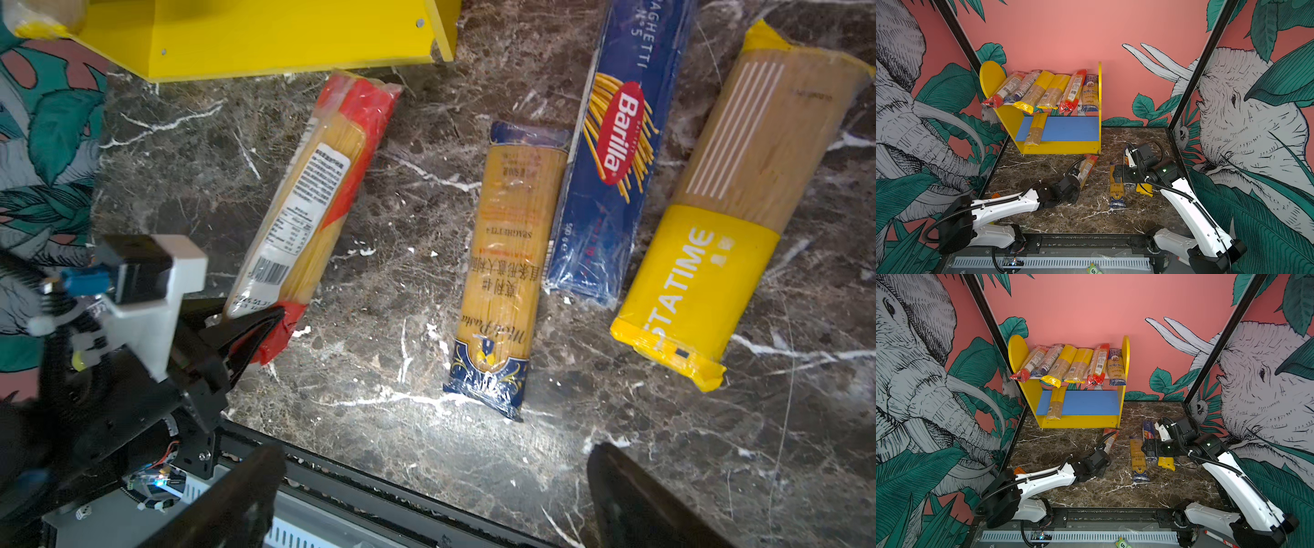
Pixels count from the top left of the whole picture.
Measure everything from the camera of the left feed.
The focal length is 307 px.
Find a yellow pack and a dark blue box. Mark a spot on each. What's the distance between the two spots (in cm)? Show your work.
Yellow pack: pixel (740, 209), depth ≈ 24.8 cm
Dark blue box: pixel (612, 156), depth ≈ 26.2 cm
Gap across the image ≈ 10.5 cm
Depth gap = 26.2 - 24.8 = 1.4 cm
Straight-line distance = √(gap across the image² + depth gap²) = √(10.5² + 1.4²) = 10.6 cm
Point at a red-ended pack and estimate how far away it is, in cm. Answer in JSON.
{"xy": [313, 199], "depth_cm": 26.8}
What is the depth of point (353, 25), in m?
0.381
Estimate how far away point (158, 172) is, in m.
0.491
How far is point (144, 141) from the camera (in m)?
0.503
